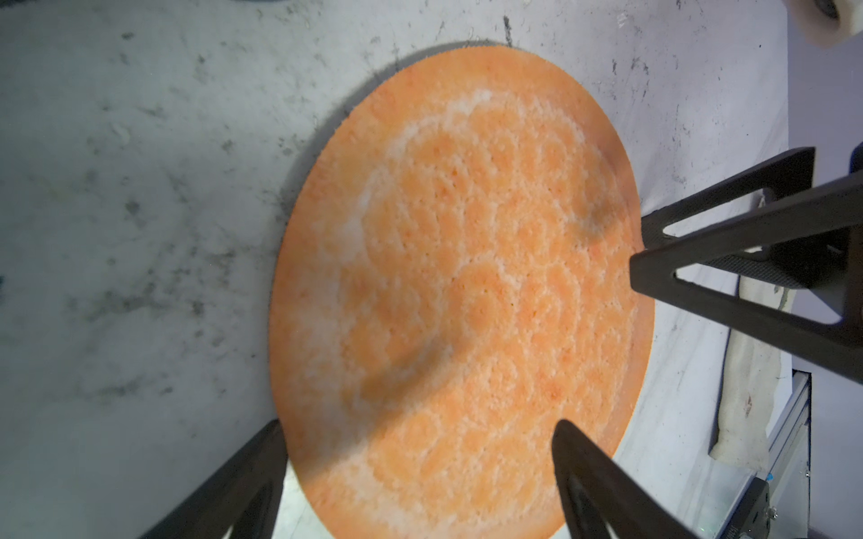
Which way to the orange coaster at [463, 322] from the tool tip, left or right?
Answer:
right
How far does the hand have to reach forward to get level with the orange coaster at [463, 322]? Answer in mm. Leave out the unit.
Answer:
38
